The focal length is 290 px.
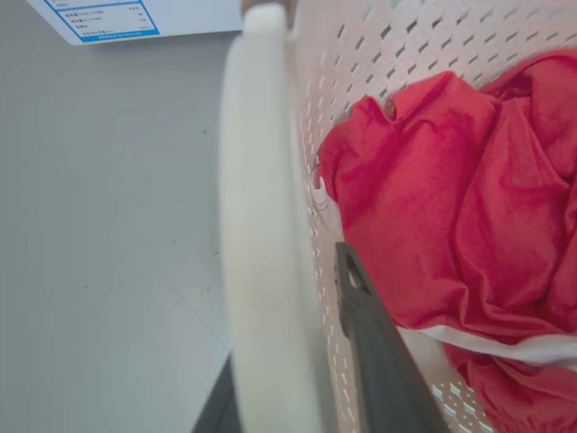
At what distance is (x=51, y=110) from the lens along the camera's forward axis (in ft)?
0.745

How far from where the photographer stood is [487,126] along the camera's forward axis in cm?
16.6

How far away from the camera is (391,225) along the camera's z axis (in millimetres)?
167

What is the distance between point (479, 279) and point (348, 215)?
0.084 m

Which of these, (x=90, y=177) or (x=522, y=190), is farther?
(x=90, y=177)

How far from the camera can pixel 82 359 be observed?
22.1cm

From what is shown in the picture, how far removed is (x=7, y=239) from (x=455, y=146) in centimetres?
30.9

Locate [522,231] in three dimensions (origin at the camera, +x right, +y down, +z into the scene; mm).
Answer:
(133, 8, 153)

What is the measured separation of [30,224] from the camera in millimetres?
224

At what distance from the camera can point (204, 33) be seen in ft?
0.755

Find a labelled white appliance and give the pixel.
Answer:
(198, 11)

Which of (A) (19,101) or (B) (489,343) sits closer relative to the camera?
(B) (489,343)

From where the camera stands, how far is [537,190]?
0.499 ft

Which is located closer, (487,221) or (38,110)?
(487,221)

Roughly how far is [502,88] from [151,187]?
24.5cm

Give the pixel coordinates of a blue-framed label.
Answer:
[104,17]

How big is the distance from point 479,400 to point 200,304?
0.627ft

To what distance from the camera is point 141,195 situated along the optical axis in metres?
0.226

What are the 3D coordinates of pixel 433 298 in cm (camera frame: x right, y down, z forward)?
(8.2, 4.7, 15.8)
